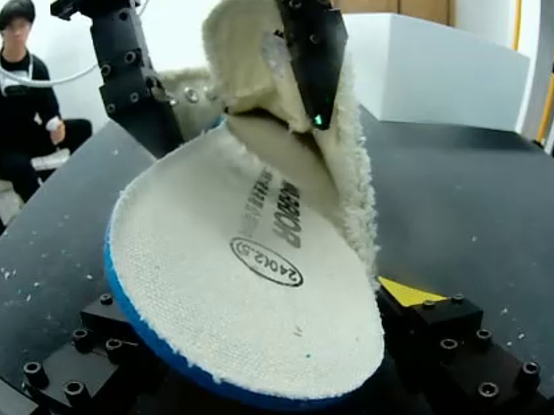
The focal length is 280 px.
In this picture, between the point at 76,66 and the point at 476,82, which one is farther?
the point at 76,66

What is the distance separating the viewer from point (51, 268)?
0.13 meters

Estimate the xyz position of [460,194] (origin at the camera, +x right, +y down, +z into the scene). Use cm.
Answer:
(15.5, -0.8, 20.0)

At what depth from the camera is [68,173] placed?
0.23 m

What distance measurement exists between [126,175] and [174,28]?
4.561 feet

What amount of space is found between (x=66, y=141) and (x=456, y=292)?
5.456ft

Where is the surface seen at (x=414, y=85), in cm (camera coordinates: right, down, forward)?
(17.9, -15.5, 30.7)

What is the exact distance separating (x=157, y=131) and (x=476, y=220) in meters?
0.21

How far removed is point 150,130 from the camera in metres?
0.10

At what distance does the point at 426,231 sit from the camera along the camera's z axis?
166 millimetres

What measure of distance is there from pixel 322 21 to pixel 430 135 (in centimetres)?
26.8

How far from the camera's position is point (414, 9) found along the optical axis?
3.487ft

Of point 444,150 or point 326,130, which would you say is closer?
point 326,130

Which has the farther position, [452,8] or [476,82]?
[452,8]

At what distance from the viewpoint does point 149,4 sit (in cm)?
109.1

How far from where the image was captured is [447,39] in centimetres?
26.4

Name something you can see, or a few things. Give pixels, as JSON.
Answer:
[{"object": "insole", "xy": [244, 267]}]

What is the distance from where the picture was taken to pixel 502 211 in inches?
7.04
